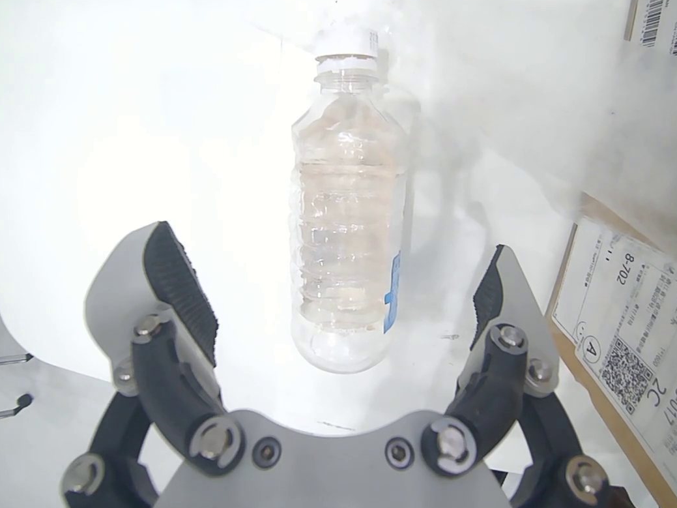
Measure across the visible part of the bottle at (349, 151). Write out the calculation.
True span: about 17.4 cm
Edge pixels: (349, 28), (349, 372)
Apparent span = 372 - 28 = 344 px
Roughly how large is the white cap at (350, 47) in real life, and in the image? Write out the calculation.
True span: about 2.7 cm
Edge pixels: (315, 50), (378, 46)
Apparent span = sqrt((378 - 315)^2 + (50 - 46)^2) = 63 px
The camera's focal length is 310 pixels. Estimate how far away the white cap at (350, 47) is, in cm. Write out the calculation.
Depth = focal length * true span / apparent span = 310 * 2.7 / 63 = 13.3 cm
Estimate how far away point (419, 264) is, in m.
0.218
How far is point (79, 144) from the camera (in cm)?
21.8
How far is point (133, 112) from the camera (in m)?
0.204
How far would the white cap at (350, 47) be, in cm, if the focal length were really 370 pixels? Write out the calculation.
Depth = focal length * true span / apparent span = 370 * 2.7 / 63 = 15.9 cm
